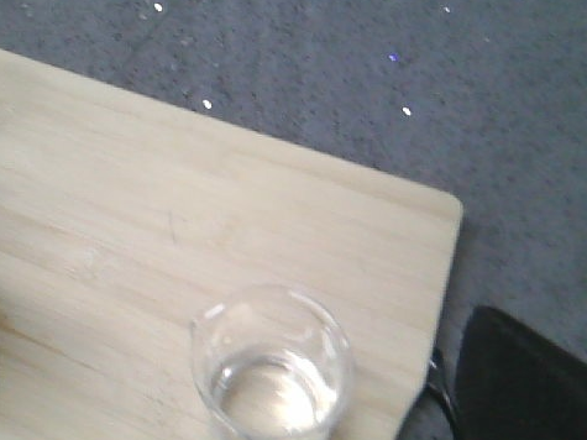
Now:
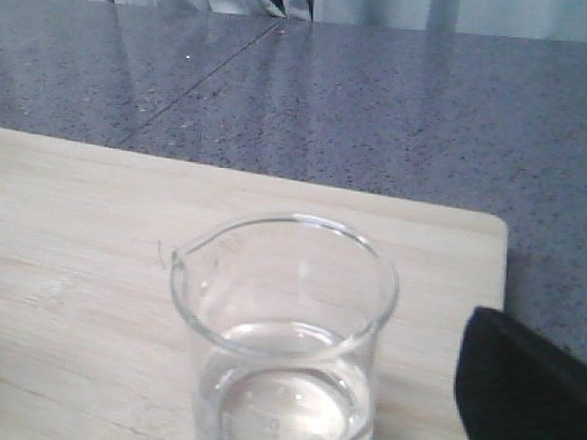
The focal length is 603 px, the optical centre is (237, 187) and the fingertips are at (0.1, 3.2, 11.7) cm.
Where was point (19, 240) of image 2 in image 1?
[49, 203]
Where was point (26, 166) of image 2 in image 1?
[43, 109]
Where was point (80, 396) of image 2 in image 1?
[118, 369]
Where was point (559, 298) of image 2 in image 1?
[493, 272]
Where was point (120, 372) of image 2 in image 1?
[146, 349]
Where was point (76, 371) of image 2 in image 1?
[112, 346]
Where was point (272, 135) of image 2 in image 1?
[269, 60]
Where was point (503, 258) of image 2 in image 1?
[453, 246]
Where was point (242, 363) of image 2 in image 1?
[239, 358]
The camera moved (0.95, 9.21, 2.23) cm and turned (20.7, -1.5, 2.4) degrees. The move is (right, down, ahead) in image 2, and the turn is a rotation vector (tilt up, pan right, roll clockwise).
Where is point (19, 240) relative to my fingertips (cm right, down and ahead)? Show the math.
In image 1: (49, 203)
Lens distortion: small
With the camera's turn undone = (49, 203) rotated by (-20.7, 1.5, -2.4) degrees = (57, 441)
Disparity in y = 441 - 240 = 201 px
Pixels from centre = 441 - 187 = 254 px
Depth = (focal length * move down - pixels from centre * move ahead) / disparity = (603 * 9.21 - 254 * 2.23) / 201 = (5553.63 - 566.42) / 201 = 4987.21 / 201 = 24.8 cm
Right of the camera = (x - centre x) * depth / focal length = (19 - 237) * 24.8 / 603 = -9.0 cm
Down from the camera = (y - centre y) * depth / focal length = (240 - 187) * 24.8 / 603 = 2.2 cm
From the fingertips = (right, down, depth) - fingertips = (-9.0, 2.2, 24.8) - (0.1, 3.2, 11.7) = (-9.1, -1.0, 13.1) cm
Between the fingers? no
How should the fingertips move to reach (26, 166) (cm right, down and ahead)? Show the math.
In image 1: (43, 109)
Lens distortion: small
With the camera's turn undone = (43, 109) rotated by (-20.7, 1.5, -2.4) degrees = (58, 338)
Disparity in y = 338 - 166 = 172 px
Pixels from centre = 338 - 187 = 151 px
Depth = (focal length * move down - pixels from centre * move ahead) / disparity = (603 * 9.21 - 151 * 2.23) / 172 = (5553.63 - 336.73) / 172 = 5216.9 / 172 = 30.3 cm
Right of the camera = (x - centre x) * depth / focal length = (26 - 237) * 30.3 / 603 = -10.6 cm
Down from the camera = (y - centre y) * depth / focal length = (166 - 187) * 30.3 / 603 = -1.1 cm
From the fingertips = (right, down, depth) - fingertips = (-10.6, -1.1, 30.3) - (0.1, 3.2, 11.7) = (-10.7, -4.3, 18.6) cm
Between the fingers? no
